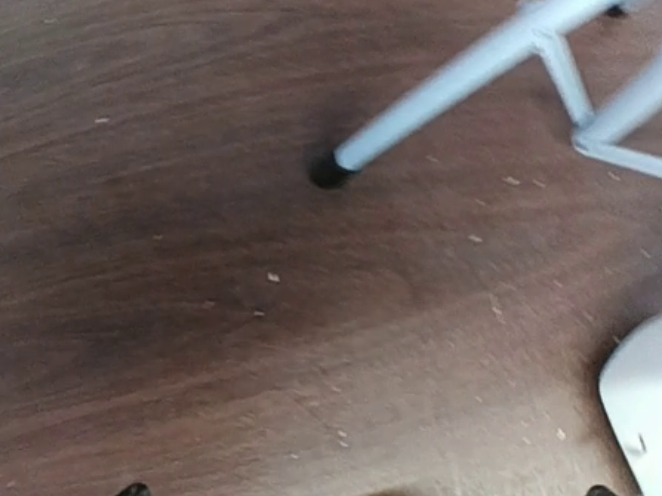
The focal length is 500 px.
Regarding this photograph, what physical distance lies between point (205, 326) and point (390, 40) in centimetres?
22.1

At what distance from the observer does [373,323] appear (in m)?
0.274

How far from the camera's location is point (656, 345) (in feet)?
0.758

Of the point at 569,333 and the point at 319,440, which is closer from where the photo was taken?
the point at 319,440

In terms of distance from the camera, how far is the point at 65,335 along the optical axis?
0.851 feet

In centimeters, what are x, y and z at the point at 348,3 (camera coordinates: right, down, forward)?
(1.1, -17.4, 32.7)

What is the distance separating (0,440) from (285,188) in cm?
23.3

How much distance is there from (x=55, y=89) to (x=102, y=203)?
0.321 ft

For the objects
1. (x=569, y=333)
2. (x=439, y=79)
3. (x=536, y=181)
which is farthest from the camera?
(x=536, y=181)

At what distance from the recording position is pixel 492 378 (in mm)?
271

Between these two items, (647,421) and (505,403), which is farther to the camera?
(505,403)

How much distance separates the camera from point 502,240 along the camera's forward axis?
29.1 centimetres

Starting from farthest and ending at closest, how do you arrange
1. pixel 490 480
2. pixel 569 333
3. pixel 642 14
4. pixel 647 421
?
pixel 642 14, pixel 569 333, pixel 490 480, pixel 647 421

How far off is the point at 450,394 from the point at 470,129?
166 mm

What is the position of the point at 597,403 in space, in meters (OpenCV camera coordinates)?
(0.166, 0.097, 0.271)

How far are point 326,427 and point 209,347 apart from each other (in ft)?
0.253

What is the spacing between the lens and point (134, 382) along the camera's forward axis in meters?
0.256

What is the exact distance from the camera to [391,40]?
321mm

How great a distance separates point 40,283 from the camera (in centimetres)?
26.5

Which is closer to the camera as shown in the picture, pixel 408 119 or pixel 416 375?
pixel 408 119

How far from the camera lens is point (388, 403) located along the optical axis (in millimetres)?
264

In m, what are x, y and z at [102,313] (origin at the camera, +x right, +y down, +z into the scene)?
(-0.131, 0.036, 0.264)

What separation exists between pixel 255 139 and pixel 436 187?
113mm
